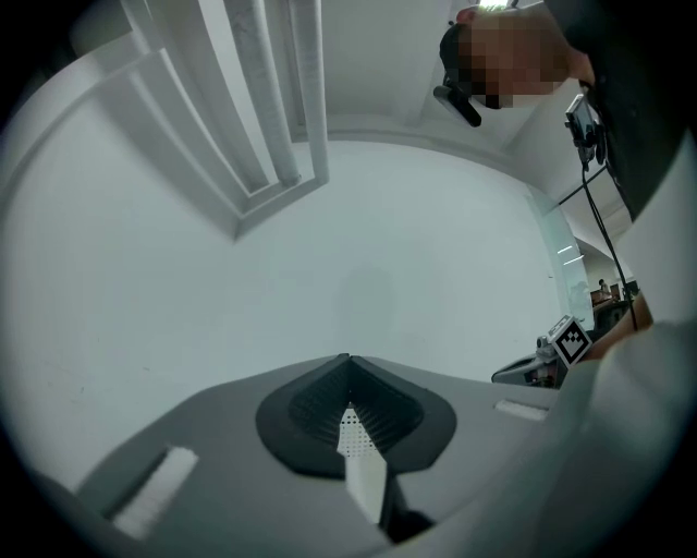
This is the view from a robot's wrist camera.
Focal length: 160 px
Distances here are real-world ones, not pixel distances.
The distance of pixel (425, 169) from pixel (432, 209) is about 408 mm.
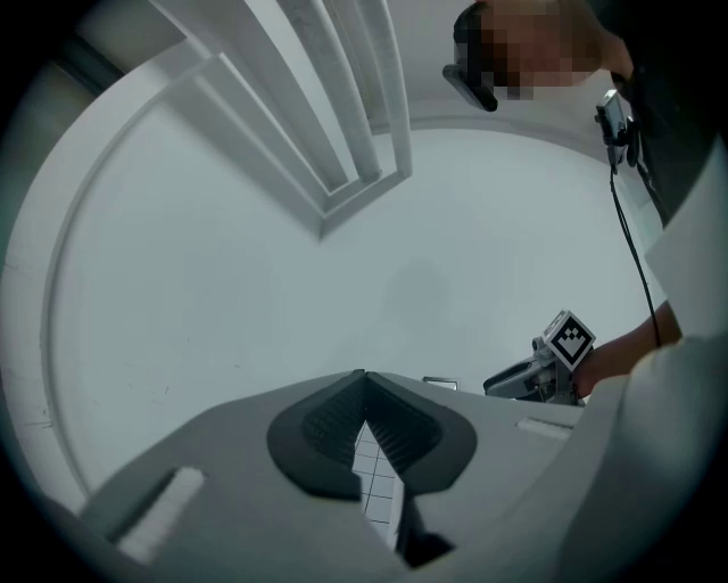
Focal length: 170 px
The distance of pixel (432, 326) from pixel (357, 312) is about 356 mm.
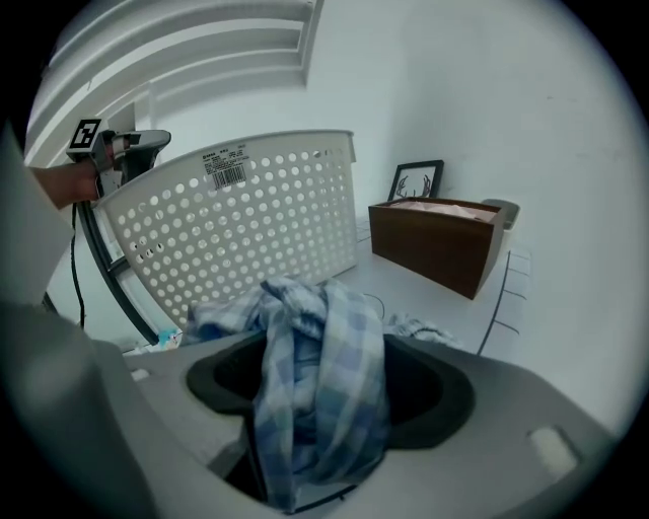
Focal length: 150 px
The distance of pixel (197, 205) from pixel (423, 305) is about 279 mm.
